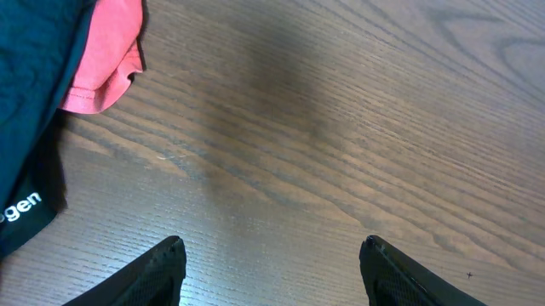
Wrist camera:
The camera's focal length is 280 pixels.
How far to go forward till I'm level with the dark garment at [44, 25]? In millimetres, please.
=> 120 mm
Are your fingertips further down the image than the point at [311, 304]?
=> no
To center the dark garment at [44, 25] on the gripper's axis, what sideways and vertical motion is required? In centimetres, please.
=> 14.5 cm left / 6.9 cm up
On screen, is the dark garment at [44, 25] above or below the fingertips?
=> above
